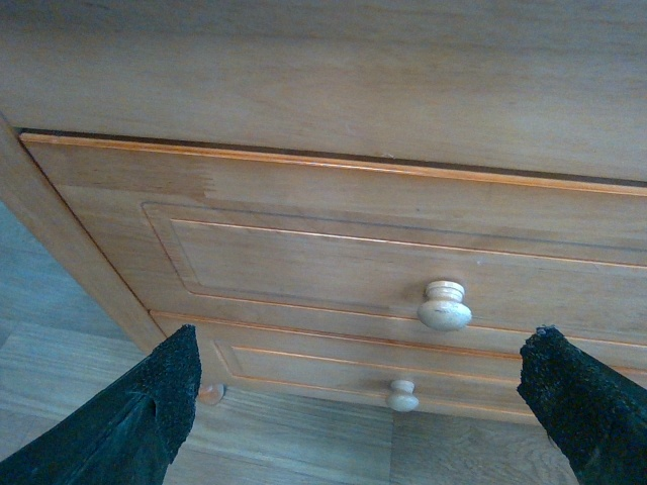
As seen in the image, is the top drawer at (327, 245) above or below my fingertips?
The top drawer at (327, 245) appears above the fingertips in the image.
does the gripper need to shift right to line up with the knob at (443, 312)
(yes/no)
yes
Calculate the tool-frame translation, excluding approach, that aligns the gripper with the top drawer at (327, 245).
Move 0.007m left and 0.021m down.
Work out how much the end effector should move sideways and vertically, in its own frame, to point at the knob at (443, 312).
The gripper should go 0.045m right and 0.046m down.
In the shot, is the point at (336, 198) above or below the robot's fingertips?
In the shot, the point at (336, 198) is above the robot's fingertips.
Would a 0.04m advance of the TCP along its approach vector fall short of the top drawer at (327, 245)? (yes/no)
yes
